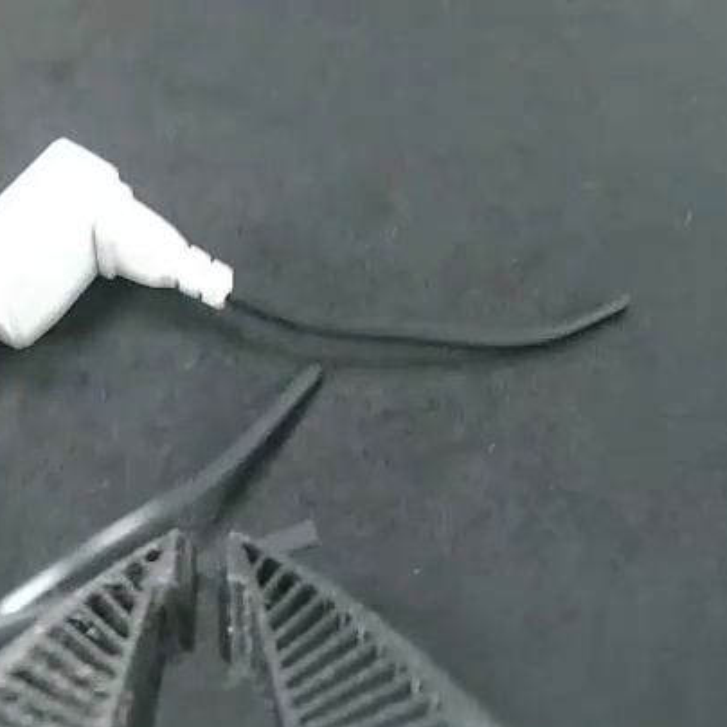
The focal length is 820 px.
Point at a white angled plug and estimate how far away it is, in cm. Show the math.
Location: (51, 243)
Opposite edges: (26, 346), (146, 207)
Size in pixels = √((146 - 26)² + (346 - 207)²) = 184 px
Real size ≈ 4.9 cm
Distance = focal length · real size / size in pixels = 820 · 4.9 / 184 = 21.8 cm
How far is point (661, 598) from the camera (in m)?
0.20
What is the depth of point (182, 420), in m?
0.21
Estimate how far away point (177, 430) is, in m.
0.21
